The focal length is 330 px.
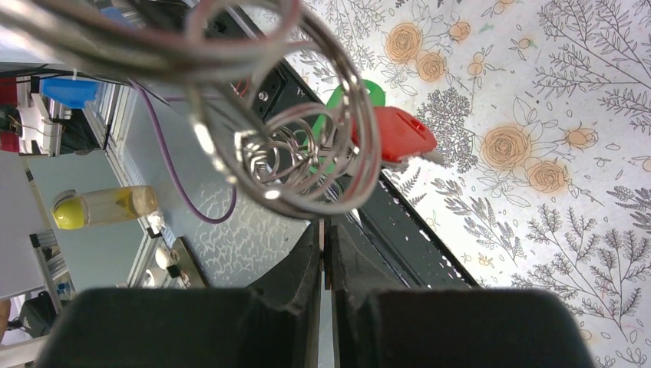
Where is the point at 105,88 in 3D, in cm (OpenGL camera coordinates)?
(-57.3, 25.5, -84.4)

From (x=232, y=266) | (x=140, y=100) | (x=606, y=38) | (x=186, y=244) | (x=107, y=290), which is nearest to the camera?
(x=107, y=290)

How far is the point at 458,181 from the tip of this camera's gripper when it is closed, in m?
0.222

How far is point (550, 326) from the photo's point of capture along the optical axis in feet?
0.101

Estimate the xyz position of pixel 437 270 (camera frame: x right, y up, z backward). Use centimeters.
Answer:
(11.6, -8.8, -35.4)

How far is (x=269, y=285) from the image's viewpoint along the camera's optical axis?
79mm

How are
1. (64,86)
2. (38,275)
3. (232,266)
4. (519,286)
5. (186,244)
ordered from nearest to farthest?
(519,286) < (232,266) < (186,244) < (64,86) < (38,275)

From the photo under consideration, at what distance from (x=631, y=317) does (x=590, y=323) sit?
0.090ft

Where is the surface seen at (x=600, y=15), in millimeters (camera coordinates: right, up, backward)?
(203, 129, -246)

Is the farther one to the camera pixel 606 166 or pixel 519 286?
pixel 519 286

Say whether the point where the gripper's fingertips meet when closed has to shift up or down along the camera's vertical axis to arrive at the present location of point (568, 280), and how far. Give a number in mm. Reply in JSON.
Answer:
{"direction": "down", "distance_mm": 61}

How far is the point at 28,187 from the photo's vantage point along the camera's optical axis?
207.7 centimetres

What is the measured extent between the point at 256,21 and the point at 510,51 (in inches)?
13.49

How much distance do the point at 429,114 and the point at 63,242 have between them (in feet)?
7.294

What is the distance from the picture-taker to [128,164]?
81.7 cm

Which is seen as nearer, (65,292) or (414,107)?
(414,107)

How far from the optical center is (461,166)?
0.324 metres

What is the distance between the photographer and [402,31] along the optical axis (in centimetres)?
34.1

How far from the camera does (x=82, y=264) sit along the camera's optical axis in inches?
70.45

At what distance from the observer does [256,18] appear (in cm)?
47.2

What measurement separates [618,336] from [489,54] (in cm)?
25.9

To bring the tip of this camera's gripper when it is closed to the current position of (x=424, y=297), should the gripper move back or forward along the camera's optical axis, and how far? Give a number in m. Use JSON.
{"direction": "back", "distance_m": 0.117}

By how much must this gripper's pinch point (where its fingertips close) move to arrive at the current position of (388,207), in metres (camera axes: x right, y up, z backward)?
(0.069, -0.004, -0.231)

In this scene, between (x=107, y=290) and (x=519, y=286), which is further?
(x=519, y=286)

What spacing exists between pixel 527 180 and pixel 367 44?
216 millimetres

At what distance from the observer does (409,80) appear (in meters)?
0.343

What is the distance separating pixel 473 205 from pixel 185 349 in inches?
13.01
